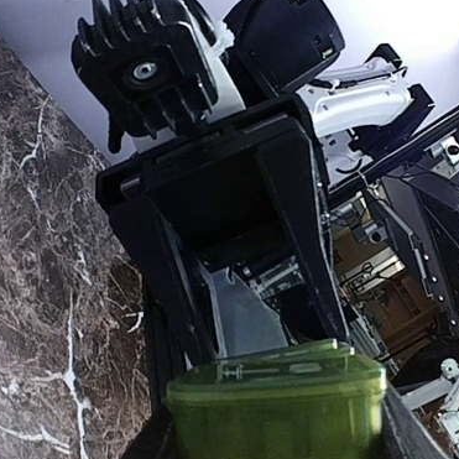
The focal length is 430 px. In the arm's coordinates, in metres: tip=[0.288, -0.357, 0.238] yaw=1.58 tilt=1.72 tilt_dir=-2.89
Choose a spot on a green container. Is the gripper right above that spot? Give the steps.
Green container: at (288, 408)
Spot straight below the gripper: (279, 397)
Error right in the image ≈ -0.013 m (as if seen from straight overhead; perspective puts the point's pixel right of the landing spot)
Error up in the image ≈ -0.025 m
Image right, in the arm's axes = (cos(yaw), sin(yaw)) = (cos(1.58), sin(1.58)) = (-0.009, 1.000)
Image up, in the arm's axes = (-sin(yaw), cos(yaw)) = (-1.000, -0.009)
Move = error right * image right + error up * image up = -0.013 * (-0.009, 1.000) + (-0.025) * (-1.000, -0.009) = (0.025, -0.013) m
New position = tip + move = (0.288, -0.357) + (0.025, -0.013) = (0.313, -0.370) m
Length of the move = sqrt(0.025^2 + (-0.013)^2) = 0.028 m
Lined up (within 0.02 m)? 0.028 >= 0.02, so no
